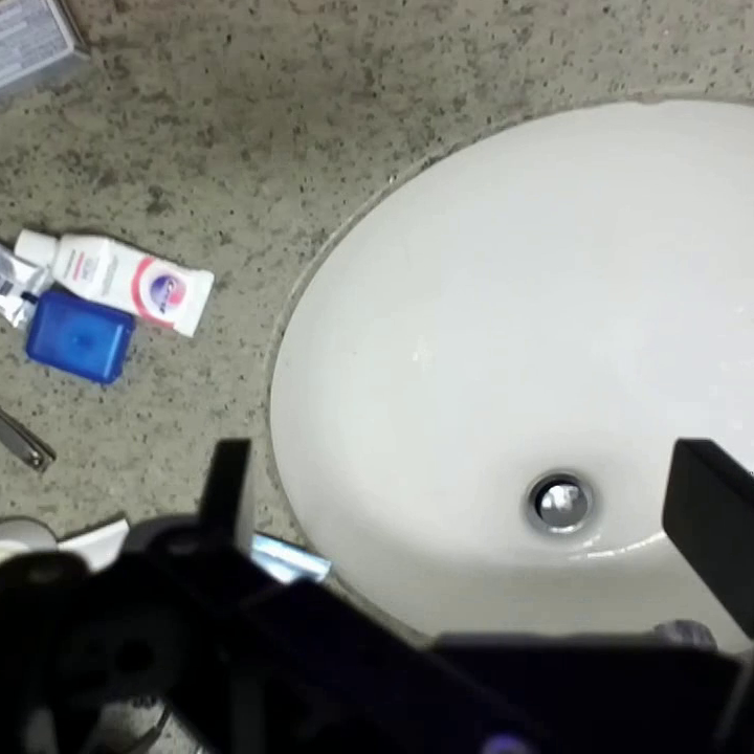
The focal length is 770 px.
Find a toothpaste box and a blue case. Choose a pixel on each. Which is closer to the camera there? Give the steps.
Toothpaste box: pixel (10, 45), depth ~ 37.0 cm
Blue case: pixel (81, 331), depth ~ 41.0 cm
Depths: 37.0 < 41.0
Answer: toothpaste box
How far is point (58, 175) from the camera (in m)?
0.406
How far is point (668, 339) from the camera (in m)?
0.435
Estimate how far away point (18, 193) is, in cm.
40.9
